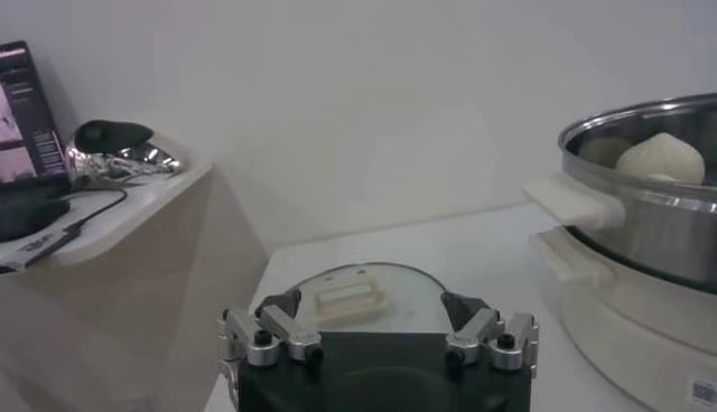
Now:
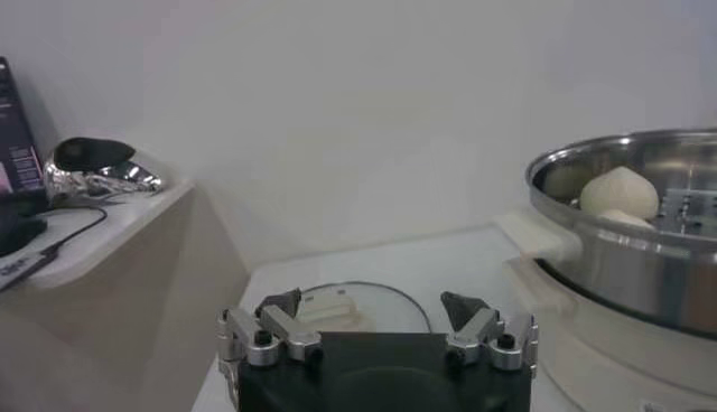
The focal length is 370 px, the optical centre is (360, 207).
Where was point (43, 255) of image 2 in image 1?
[66, 232]
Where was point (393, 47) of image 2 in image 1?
[412, 18]
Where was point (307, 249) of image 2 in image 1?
[326, 230]
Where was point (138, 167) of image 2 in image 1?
[157, 149]
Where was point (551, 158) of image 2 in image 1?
[586, 125]
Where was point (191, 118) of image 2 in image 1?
[207, 98]
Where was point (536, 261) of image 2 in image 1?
[571, 232]
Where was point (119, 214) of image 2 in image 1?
[138, 194]
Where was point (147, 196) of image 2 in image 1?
[165, 177]
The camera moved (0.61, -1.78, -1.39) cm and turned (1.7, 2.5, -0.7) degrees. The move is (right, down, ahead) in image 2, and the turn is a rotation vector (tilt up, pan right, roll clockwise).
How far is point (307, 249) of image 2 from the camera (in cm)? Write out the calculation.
Match in image 1: (326, 230)
Lens distortion: small
With the camera's turn undone = (326, 230) rotated by (-1.7, -2.5, 0.7) degrees = (309, 241)
Parallax in y = 241 - 249 = -8 px, too small to triangulate
Depth ≈ 74.9 cm
